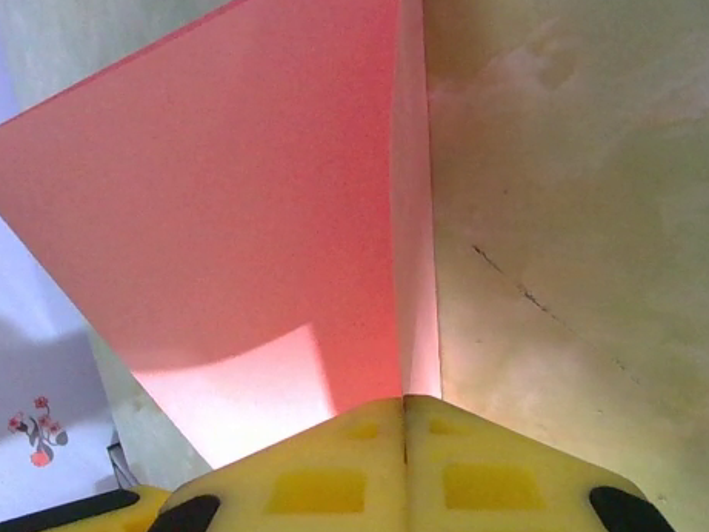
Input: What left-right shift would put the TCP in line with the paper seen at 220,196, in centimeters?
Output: Left 4.0 cm
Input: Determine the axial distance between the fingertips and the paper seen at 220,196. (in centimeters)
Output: 5.0 cm
